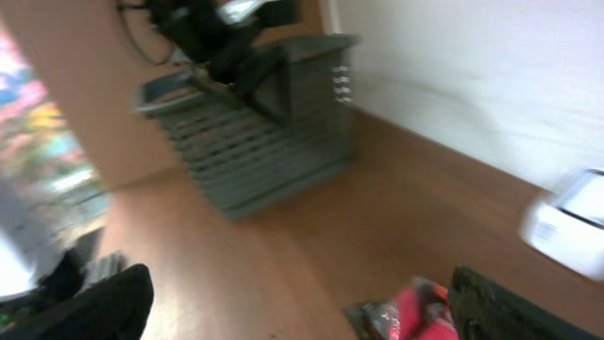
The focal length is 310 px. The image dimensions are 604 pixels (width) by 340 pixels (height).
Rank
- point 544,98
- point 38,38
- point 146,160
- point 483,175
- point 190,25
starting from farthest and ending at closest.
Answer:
point 146,160
point 38,38
point 483,175
point 544,98
point 190,25

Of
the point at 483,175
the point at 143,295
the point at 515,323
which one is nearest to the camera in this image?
the point at 515,323

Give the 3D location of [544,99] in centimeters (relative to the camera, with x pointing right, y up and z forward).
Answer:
(39.4, 11.1, 48.7)

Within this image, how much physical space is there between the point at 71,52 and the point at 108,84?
0.098 metres

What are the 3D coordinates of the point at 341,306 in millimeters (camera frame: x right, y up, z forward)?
(59, -193, 428)

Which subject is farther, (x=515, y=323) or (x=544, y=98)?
(x=544, y=98)

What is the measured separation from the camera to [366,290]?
17.37 inches

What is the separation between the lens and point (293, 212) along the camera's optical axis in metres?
0.627

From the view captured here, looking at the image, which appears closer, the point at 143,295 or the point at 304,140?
the point at 143,295

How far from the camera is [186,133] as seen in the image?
52.0 cm

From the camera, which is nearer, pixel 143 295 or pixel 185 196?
pixel 143 295

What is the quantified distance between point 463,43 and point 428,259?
40.6 centimetres

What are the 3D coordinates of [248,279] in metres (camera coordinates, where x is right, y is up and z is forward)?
(-0.084, -0.182, 0.506)

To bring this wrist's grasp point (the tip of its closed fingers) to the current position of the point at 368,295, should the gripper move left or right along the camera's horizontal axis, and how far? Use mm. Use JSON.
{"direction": "right", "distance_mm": 99}

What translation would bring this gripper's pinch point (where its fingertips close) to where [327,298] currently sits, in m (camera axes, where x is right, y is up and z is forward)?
(0.040, -0.154, 0.348)

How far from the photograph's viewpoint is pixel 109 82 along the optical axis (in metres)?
0.775

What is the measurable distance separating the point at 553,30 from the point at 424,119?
1.076ft

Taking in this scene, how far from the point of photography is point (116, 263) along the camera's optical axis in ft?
1.946

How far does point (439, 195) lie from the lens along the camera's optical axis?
1.893 ft

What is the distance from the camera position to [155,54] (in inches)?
31.10

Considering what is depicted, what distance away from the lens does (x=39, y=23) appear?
0.674m

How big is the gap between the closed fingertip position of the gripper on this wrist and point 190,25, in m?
0.259

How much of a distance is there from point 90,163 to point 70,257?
53.6 centimetres

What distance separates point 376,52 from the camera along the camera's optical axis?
2.667 feet

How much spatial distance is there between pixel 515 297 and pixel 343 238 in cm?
47.6

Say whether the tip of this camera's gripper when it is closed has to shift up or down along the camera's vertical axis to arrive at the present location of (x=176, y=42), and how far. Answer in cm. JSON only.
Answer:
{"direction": "up", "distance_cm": 15.3}

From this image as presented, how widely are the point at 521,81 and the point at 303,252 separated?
1.531 ft
